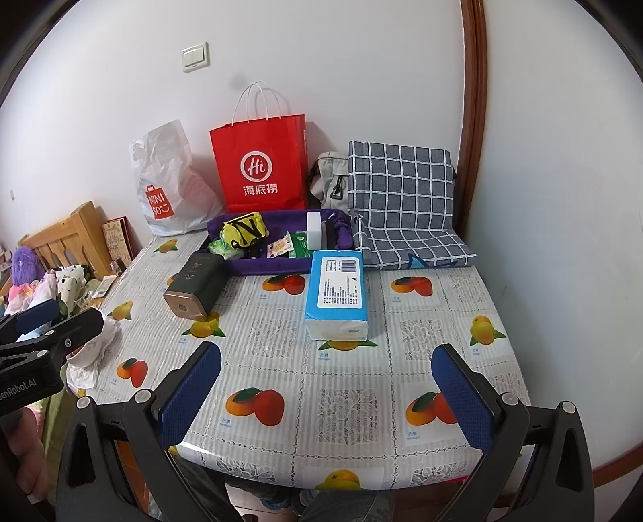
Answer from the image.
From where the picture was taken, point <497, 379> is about 29.6 cm away.
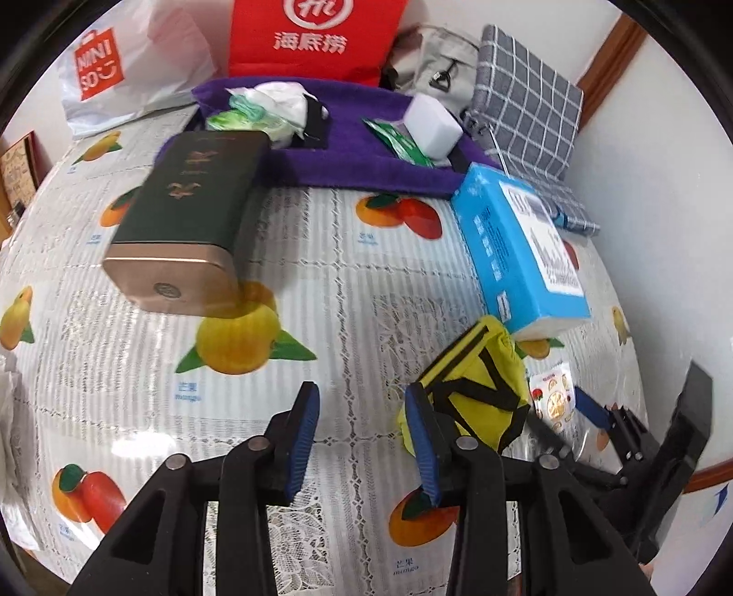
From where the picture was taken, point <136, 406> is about 12.5 cm away.
